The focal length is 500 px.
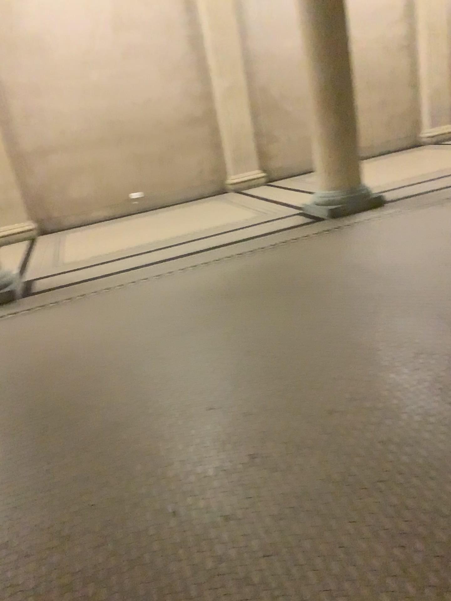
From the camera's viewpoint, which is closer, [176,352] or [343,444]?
[343,444]

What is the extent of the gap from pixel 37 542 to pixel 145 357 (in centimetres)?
147

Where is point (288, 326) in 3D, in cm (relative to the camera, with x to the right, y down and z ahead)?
(42, 21, 325)

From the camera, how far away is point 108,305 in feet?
14.4

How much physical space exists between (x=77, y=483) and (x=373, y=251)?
125 inches

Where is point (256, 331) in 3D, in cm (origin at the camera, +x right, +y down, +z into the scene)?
(21, 24, 329)

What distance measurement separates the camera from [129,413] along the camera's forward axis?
8.60 ft

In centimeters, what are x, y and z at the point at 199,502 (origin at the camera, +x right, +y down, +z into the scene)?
(-9, 80, 191)

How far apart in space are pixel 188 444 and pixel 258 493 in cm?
48

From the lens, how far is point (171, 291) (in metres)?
4.42

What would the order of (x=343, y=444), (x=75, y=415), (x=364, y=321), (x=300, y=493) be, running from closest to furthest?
(x=300, y=493), (x=343, y=444), (x=75, y=415), (x=364, y=321)

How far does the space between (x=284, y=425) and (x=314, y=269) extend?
2147 mm

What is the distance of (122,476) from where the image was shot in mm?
2146

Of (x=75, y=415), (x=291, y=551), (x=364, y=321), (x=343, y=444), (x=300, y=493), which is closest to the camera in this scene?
(x=291, y=551)

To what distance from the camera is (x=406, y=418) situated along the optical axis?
85.3 inches

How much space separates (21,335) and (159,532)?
8.81 feet

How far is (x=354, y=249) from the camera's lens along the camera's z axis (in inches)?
179

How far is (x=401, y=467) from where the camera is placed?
190cm

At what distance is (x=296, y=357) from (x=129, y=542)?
4.60 feet

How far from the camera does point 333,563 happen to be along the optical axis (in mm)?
1566

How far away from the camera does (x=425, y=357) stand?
260 cm

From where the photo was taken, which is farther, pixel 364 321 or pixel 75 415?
pixel 364 321

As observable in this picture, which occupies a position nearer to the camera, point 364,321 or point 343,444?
point 343,444
